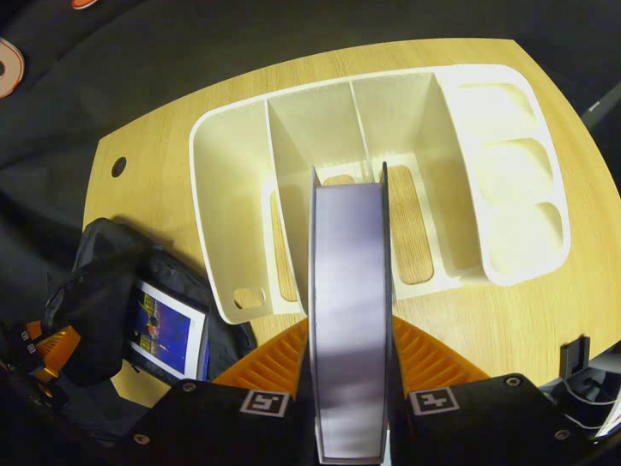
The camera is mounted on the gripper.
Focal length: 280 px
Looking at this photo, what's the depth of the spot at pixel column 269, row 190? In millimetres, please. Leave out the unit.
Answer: 401
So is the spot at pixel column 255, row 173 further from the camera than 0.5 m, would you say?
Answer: no
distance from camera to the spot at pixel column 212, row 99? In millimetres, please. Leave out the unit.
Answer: 482
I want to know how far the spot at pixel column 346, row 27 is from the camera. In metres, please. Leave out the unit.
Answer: 0.338
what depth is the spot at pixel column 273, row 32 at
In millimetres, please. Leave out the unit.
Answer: 338
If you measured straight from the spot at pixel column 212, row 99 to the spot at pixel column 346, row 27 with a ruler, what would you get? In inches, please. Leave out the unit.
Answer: 12.3
